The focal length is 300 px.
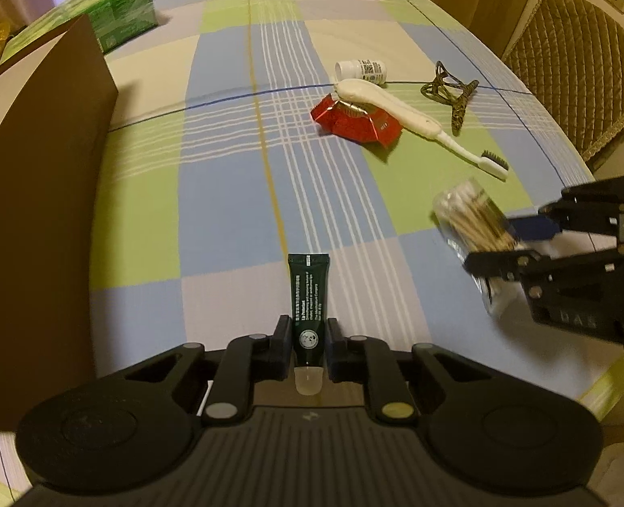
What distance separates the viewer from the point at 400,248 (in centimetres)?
19.7

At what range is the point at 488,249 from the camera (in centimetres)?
17.6

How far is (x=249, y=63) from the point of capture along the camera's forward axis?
0.919 ft

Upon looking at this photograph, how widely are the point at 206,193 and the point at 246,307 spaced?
91 mm

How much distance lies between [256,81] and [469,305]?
0.278m

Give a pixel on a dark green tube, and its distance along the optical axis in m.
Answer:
(308, 305), 0.160 m

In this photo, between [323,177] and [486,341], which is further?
[323,177]

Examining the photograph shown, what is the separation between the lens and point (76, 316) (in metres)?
0.148

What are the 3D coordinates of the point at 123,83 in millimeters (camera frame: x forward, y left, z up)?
(270, 229, 207)

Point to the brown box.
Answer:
(46, 188)

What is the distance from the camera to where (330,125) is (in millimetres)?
228

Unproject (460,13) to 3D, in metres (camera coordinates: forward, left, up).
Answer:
(0.577, -0.430, 0.687)

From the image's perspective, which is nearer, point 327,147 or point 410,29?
point 327,147

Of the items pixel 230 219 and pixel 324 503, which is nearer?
pixel 324 503

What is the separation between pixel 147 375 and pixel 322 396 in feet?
0.342

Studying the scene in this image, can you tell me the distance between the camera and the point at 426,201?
0.702 feet

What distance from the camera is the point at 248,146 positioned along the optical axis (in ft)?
0.750

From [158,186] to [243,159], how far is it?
0.071 metres

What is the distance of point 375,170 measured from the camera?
0.733ft
